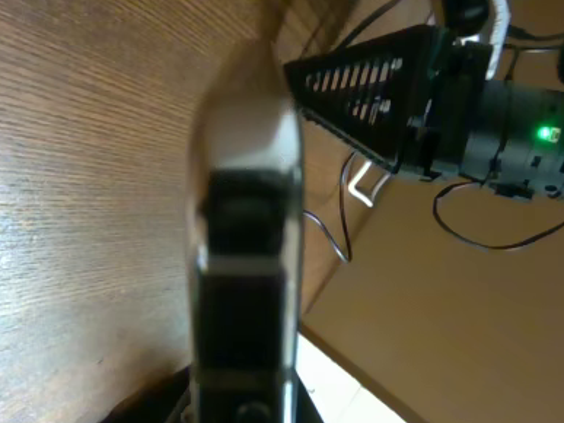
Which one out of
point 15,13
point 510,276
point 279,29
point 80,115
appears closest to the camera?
point 15,13

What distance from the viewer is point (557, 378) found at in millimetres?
806

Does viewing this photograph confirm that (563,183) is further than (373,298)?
No

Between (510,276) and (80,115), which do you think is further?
(510,276)

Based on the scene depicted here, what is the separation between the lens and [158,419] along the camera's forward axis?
40.7 centimetres

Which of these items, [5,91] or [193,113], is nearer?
[5,91]

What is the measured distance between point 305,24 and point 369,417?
33.32 inches

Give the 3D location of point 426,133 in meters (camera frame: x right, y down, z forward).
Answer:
(0.072, -0.039, 0.242)

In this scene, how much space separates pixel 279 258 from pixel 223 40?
0.181 meters

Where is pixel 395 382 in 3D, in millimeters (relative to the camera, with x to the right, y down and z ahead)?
(215, 326, 909)

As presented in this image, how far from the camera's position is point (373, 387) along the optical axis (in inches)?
36.37

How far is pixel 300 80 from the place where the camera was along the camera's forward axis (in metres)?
0.265

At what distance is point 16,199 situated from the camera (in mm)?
167

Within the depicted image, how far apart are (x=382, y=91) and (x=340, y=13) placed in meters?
0.096

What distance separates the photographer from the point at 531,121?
239 millimetres

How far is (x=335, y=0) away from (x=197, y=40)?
127 millimetres

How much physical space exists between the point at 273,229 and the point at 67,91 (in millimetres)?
131

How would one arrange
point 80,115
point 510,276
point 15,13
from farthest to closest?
point 510,276
point 80,115
point 15,13

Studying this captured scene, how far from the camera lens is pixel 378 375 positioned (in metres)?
0.922

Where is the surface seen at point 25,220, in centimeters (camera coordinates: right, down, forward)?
(-9.9, 0.4, 17.6)

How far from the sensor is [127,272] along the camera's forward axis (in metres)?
0.261

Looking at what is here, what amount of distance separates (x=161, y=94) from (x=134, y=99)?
0.015 meters

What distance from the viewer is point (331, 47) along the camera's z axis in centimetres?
32.7
